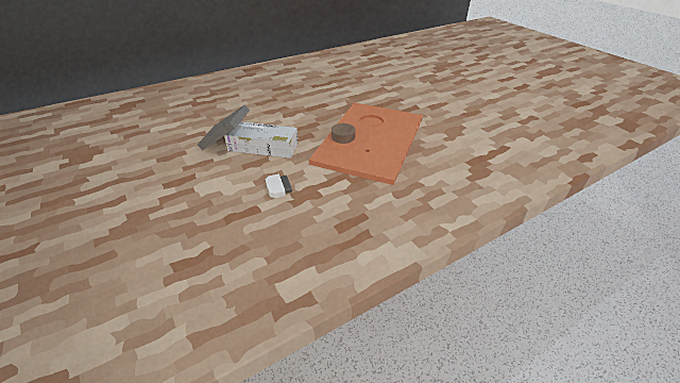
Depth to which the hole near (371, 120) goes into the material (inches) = 0.2
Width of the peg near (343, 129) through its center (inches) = 1.5
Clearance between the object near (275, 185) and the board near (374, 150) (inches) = 1.8
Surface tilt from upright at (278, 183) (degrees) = 85
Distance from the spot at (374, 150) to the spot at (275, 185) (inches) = 6.5
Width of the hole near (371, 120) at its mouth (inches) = 1.6
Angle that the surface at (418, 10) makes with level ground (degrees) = 90
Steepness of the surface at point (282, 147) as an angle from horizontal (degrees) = 89
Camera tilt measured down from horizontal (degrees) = 40
